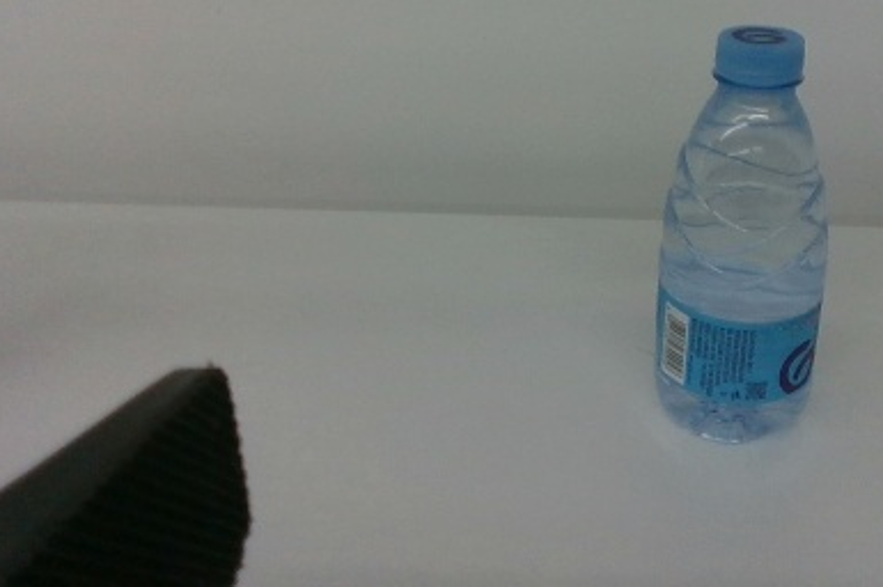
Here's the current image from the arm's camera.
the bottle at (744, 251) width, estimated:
6.0 centimeters
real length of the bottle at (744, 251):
16.0 centimeters
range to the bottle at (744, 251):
37.0 centimeters
